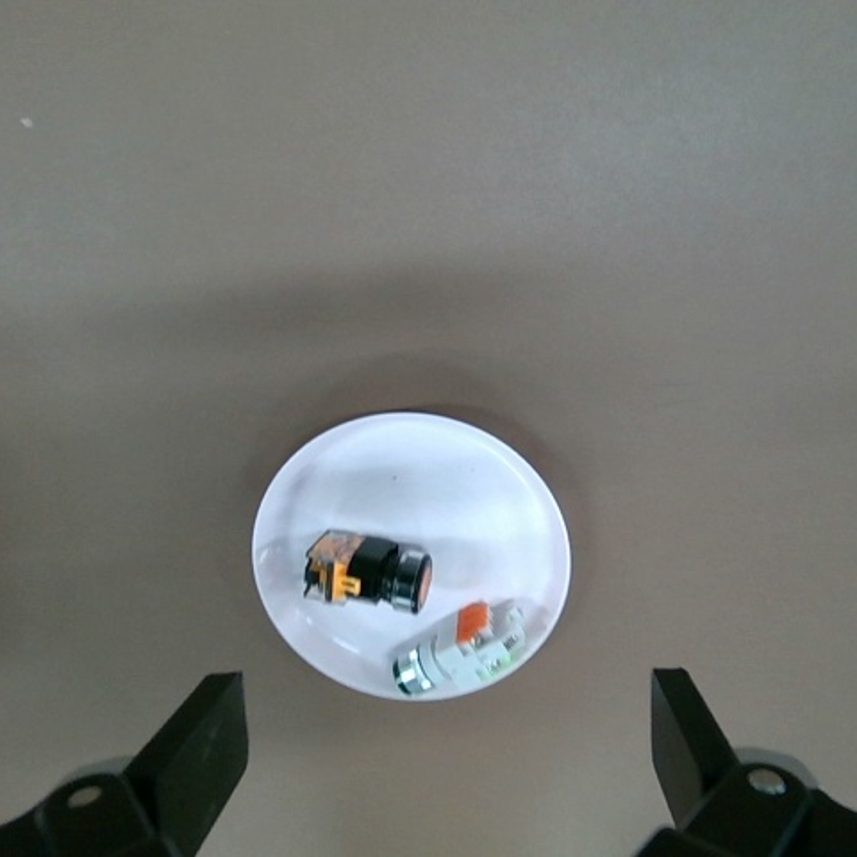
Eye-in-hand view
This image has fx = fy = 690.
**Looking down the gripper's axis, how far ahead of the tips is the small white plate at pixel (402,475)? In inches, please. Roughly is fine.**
Still 9 inches.

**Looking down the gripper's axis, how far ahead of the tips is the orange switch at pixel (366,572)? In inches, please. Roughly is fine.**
Still 8 inches.

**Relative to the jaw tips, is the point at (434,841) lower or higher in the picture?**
The point at (434,841) is lower in the picture.

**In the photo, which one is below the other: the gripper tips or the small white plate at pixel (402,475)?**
In the photo, the gripper tips are below the small white plate at pixel (402,475).

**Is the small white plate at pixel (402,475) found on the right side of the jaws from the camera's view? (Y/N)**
N.

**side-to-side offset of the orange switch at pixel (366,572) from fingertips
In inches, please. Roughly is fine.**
Approximately 2 inches to the left.

